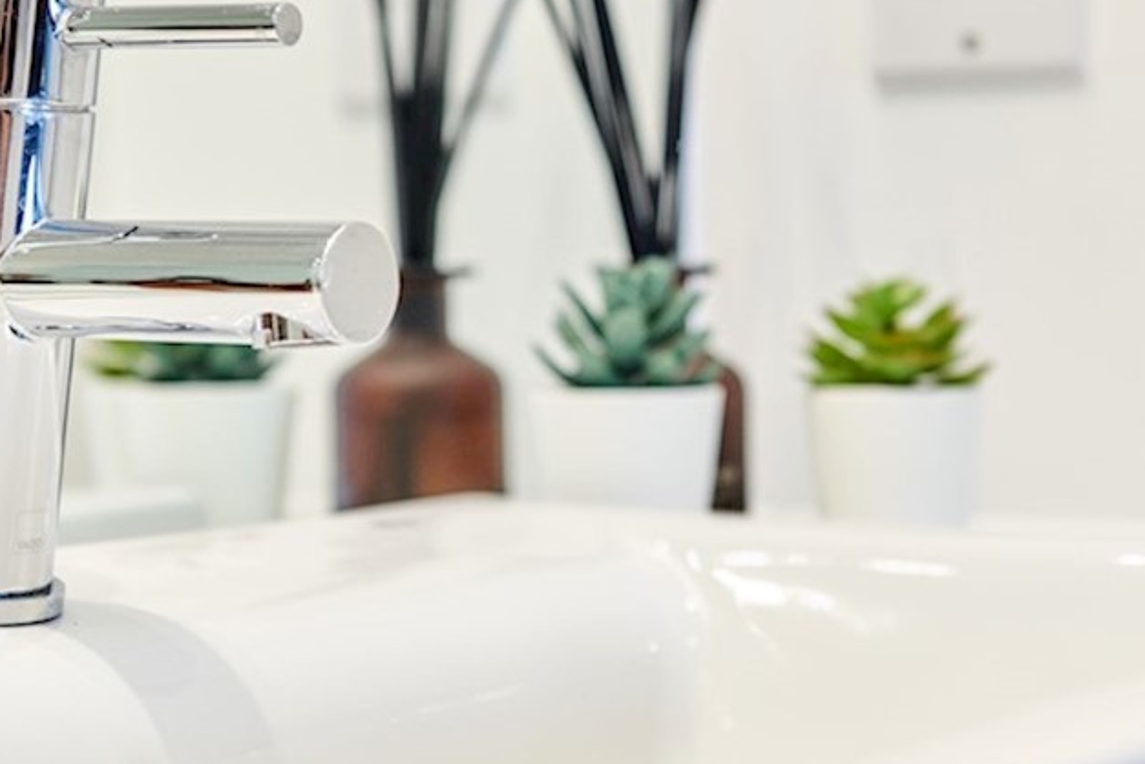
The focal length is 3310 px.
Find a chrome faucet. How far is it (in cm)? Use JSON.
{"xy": [44, 287], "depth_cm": 78.4}
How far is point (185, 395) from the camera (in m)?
1.017
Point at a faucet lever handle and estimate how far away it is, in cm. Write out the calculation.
Position in the image: (178, 24)
Edge pixels: (57, 28), (298, 22)
Size in the image = √((298 - 57)² + (28 - 22)²) = 241 px
Actual size ≈ 5.8 cm
Depth = focal length × actual size / size in the image = 3310 × 5.8 / 241 = 79.7 cm
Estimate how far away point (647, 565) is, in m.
0.961
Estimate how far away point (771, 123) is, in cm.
123.5
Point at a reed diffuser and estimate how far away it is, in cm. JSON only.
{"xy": [612, 92], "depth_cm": 113.1}
